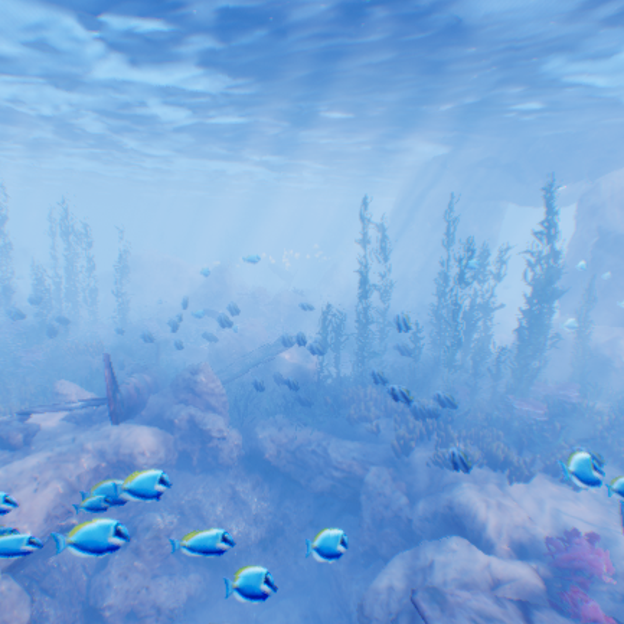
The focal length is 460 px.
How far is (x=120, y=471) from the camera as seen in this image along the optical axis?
40.3 ft

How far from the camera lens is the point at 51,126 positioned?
25734mm

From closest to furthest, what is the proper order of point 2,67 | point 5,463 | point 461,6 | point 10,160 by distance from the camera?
point 5,463
point 461,6
point 2,67
point 10,160

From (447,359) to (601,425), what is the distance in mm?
5226

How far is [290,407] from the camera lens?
17.5 metres

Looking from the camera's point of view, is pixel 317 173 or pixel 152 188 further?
pixel 152 188

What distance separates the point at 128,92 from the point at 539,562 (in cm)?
2205

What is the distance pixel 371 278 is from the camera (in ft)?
149

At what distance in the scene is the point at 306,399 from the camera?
1535cm

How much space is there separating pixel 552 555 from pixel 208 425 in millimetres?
9198

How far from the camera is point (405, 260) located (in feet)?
136

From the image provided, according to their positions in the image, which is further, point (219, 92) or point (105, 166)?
point (105, 166)

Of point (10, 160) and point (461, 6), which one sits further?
point (10, 160)

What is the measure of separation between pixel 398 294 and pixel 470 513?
30.7 meters

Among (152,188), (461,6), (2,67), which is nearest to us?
(461,6)

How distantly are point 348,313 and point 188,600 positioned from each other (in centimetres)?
2204

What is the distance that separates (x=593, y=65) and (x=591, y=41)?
2.25 m

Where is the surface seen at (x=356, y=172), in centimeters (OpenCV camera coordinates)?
(348, -1169, 4068)

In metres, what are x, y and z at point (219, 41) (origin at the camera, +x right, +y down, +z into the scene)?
(-3.05, -8.58, 15.10)

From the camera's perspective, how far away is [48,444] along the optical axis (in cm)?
1225

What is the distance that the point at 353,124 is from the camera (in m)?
25.3

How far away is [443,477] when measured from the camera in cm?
1300

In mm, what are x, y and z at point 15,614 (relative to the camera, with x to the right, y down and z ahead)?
(-5548, 5650, 7691)
